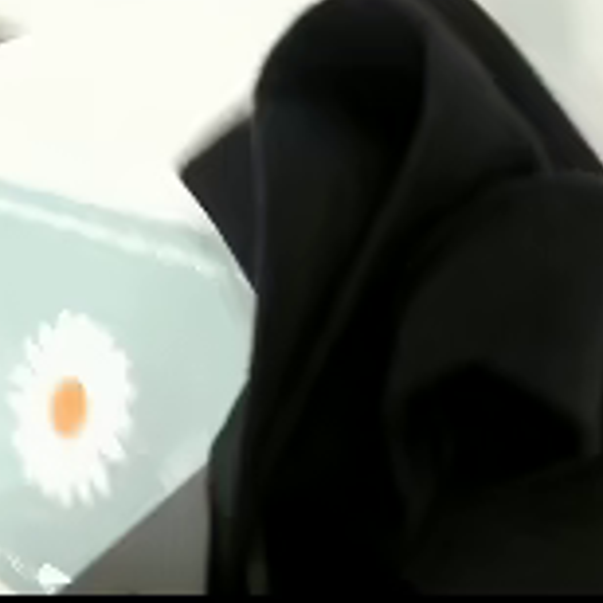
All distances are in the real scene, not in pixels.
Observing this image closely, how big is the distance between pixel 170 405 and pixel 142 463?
43 mm

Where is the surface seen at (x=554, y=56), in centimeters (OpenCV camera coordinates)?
(11.5, -11.2, 42.4)

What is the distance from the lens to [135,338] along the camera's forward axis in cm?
56.5

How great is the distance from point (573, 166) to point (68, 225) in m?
0.35

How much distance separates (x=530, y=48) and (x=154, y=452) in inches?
12.21

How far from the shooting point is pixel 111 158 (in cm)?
59.0

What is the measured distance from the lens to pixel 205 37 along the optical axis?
545 mm

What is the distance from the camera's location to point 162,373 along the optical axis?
549 mm

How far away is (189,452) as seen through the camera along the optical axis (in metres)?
0.53

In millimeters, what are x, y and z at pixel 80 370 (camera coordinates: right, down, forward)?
(-148, 46, 591)

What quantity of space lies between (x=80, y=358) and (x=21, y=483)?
105 mm

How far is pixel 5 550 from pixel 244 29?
0.39 metres

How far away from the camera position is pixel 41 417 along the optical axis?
2.003ft

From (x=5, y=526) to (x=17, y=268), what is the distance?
0.19 meters

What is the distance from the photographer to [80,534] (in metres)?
0.58

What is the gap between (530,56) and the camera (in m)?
0.43

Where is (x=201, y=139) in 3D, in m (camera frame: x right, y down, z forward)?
(-0.060, -0.098, 0.541)

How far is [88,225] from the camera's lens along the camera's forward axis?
0.60 metres
